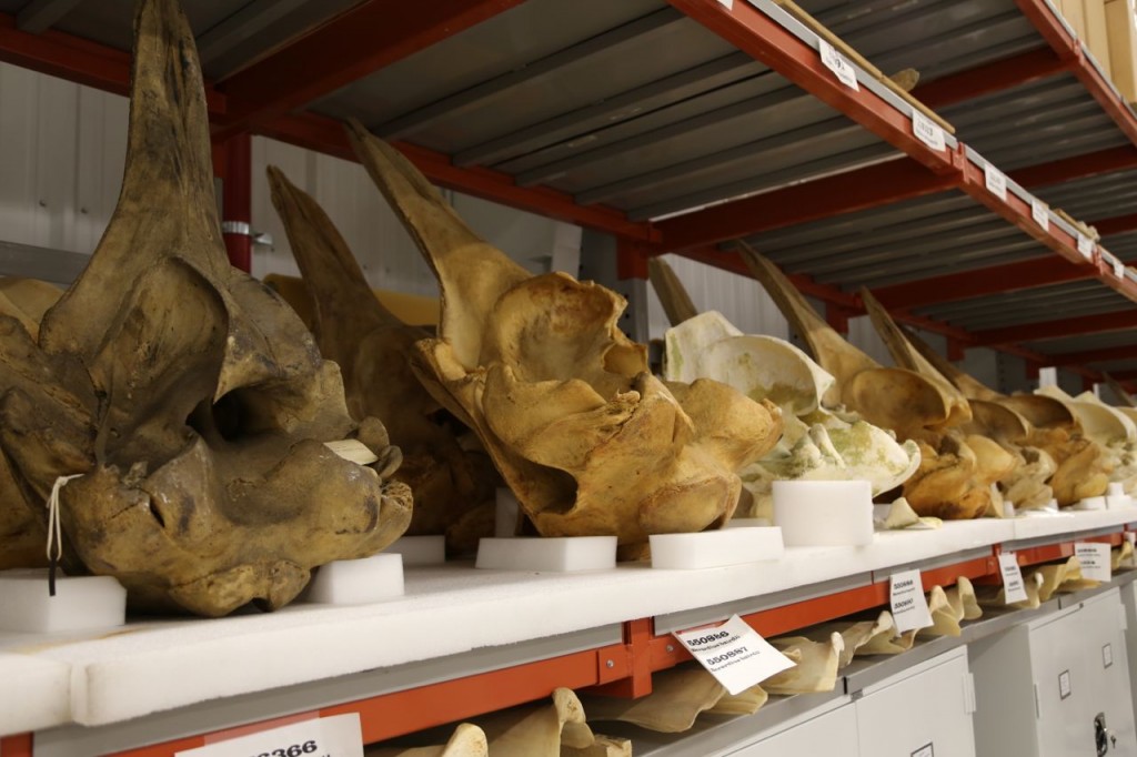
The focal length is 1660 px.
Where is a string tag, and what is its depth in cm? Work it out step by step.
Position in the image: (56, 531)
Edges: (49, 596), (60, 476)
Apparent size = √((60 - 49)² + (596 - 476)²) = 121 px
True size ≈ 11.6 cm
Distance = focal length · true size / apparent size = 1660 · 11.6 / 121 = 159.1 cm
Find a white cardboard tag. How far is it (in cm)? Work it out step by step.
Position in the image: (735, 654)
Edges: (674, 634), (793, 666)
Apparent size = √((793 - 674)² + (666 - 634)²) = 123 px
True size ≈ 15.6 cm
Distance = focal length · true size / apparent size = 1660 · 15.6 / 123 = 210.5 cm
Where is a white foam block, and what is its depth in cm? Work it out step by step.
Position in the image: (547, 554)
Edges: (478, 555), (615, 553)
Apparent size = √((615 - 478)² + (555 - 553)²) = 137 px
True size ≈ 17.8 cm
Distance = focal length · true size / apparent size = 1660 · 17.8 / 137 = 215.7 cm
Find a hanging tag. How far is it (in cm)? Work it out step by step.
Position in the image: (292, 740)
Edges: (174, 754), (361, 734)
Apparent size = √((361 - 174)² + (754 - 734)²) = 188 px
True size ≈ 18.1 cm
Distance = focal length · true size / apparent size = 1660 · 18.1 / 188 = 159.8 cm
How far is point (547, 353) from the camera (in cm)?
226.7
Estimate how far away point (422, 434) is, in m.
2.37
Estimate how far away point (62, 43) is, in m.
2.31
